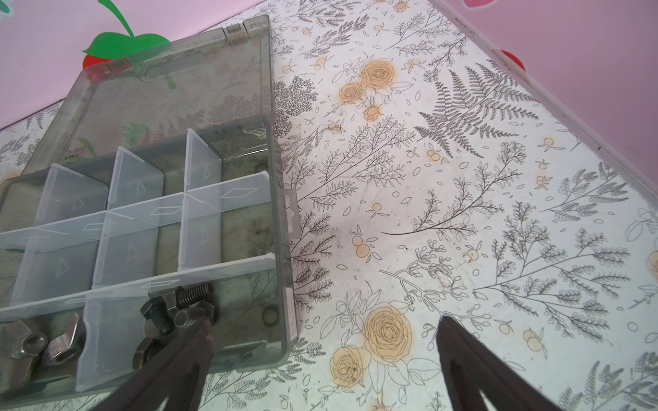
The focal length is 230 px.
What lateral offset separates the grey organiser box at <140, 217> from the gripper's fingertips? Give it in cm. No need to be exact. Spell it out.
eighteen centimetres left

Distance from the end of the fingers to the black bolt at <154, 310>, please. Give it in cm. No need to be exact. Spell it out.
nineteen centimetres

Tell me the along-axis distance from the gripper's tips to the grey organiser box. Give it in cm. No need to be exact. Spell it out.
thirteen centimetres

